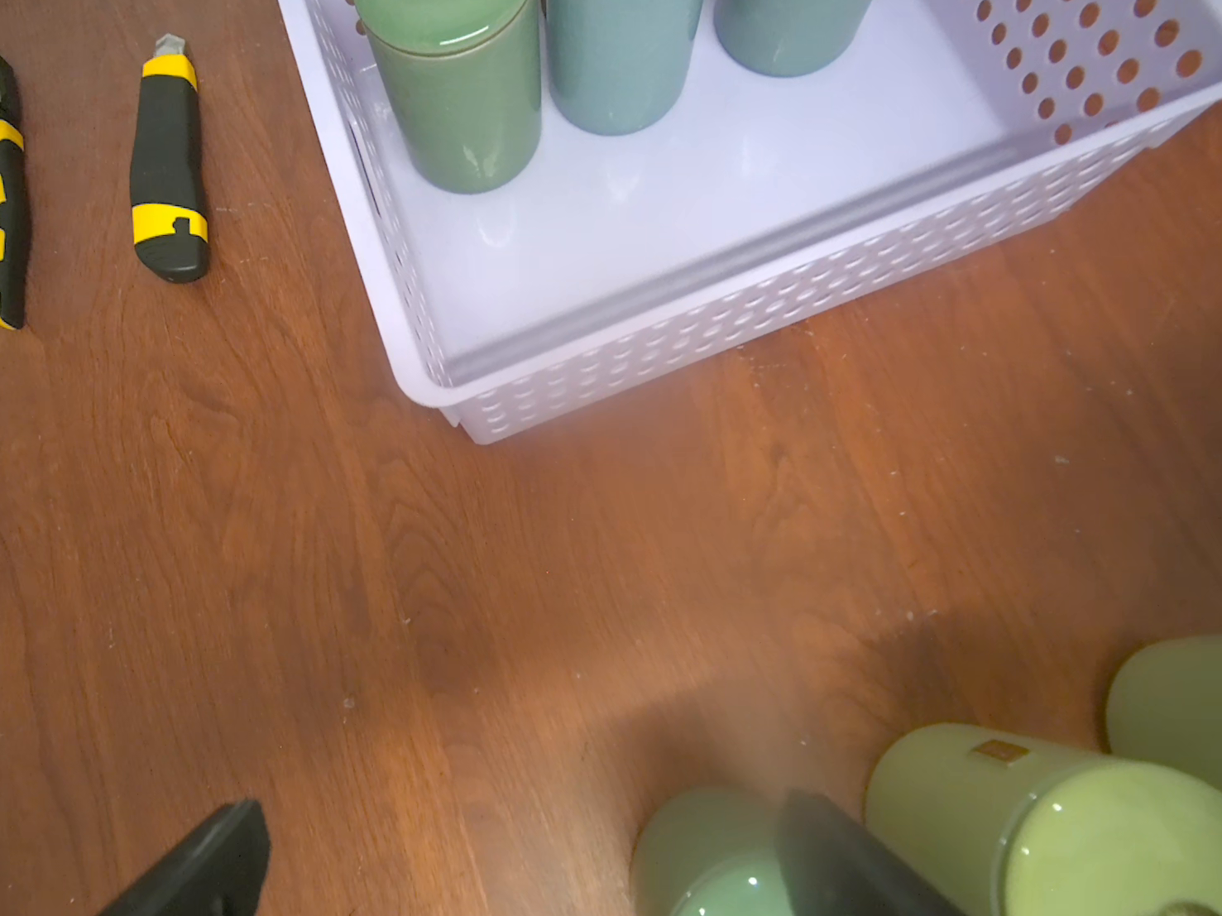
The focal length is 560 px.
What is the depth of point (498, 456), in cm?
28.4
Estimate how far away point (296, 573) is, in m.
0.282
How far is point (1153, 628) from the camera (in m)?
0.243
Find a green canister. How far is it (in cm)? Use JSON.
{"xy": [453, 44], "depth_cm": 23.2}
